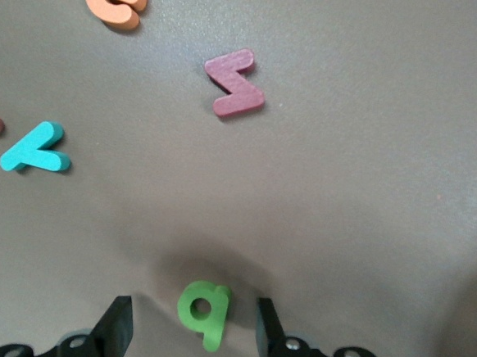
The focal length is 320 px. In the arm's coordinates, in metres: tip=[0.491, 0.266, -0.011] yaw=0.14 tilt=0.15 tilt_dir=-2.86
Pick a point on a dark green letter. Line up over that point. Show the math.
Dark green letter: pixel (204, 310)
Spot straight below the gripper: (195, 313)
Gap right in the image ≈ 0.004 m
Gap up in the image ≈ 0.002 m
Image right, in the arm's axes = (cos(yaw), sin(yaw)) = (cos(0.14), sin(0.14)) = (0.990, 0.140)
Image up, in the arm's axes = (-sin(yaw), cos(yaw)) = (-0.140, 0.990)
Move = gap right × image right + gap up × image up = 0.004 × (0.990, 0.140) + 0.002 × (-0.140, 0.990) = (0.004, 0.003) m
Goal = tip + move = (0.491, 0.266) + (0.004, 0.003) = (0.495, 0.269) m
Distance to move = √(0.004² + 0.003²) = 0.005 m
Lined up before the move (within 0.02 m)? 0.005 < 0.02, so yes
